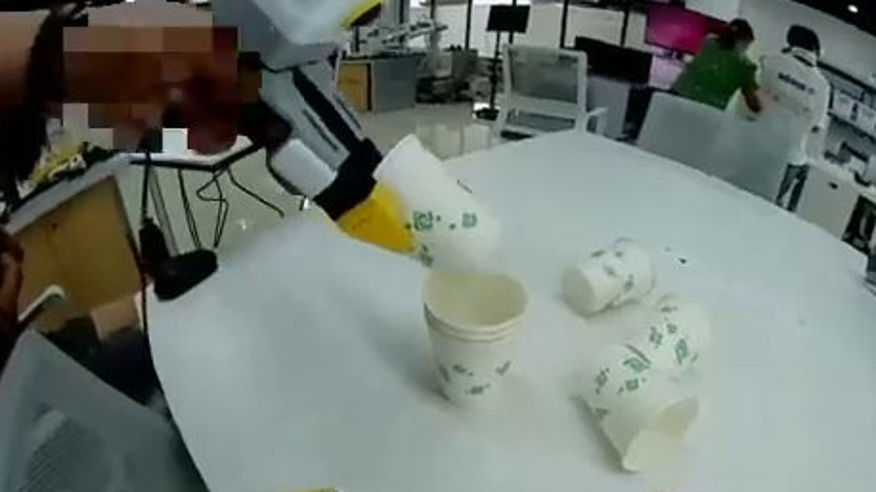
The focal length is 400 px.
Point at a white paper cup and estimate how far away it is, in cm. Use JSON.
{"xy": [456, 232], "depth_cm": 23.6}
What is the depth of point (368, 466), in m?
0.265
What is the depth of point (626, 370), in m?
0.278
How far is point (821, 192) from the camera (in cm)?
187.3
